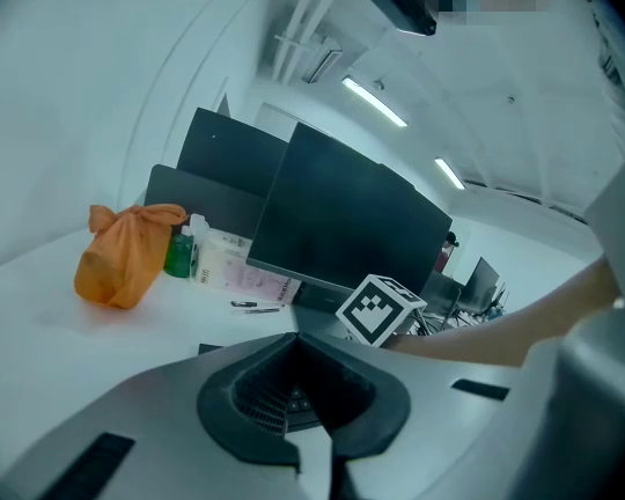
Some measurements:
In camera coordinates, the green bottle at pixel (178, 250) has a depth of 35.6 cm.
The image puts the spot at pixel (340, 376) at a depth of 7.1 cm.
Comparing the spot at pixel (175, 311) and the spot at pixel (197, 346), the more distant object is the spot at pixel (175, 311).
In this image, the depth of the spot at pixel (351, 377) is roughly 6.5 cm.
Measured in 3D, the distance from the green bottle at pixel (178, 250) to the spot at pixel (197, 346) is 24.3 cm.
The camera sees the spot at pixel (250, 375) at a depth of 6.2 cm.
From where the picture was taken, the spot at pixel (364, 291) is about 19.8 cm away.
